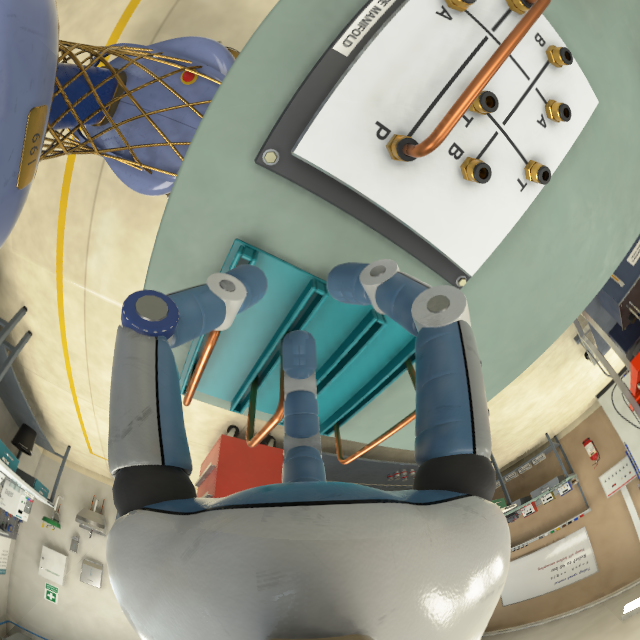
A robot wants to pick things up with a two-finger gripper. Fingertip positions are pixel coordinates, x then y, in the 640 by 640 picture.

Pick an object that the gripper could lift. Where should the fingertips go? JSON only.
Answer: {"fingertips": [[551, 87], [555, 133]]}

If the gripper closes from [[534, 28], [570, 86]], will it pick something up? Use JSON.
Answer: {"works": true}

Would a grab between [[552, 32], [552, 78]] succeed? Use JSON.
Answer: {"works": true}

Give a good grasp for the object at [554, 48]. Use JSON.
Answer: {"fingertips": [[547, 34], [561, 78]]}

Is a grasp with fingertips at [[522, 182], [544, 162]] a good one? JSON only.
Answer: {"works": true}

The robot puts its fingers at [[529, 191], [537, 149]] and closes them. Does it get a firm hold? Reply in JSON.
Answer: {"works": true}

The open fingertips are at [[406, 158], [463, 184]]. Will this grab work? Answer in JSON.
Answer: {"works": false, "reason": "finger_hits_object"}

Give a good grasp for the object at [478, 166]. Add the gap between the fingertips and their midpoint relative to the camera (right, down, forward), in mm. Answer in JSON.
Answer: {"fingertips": [[465, 194], [477, 145]], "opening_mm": 40, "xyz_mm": [112, -111, 166]}

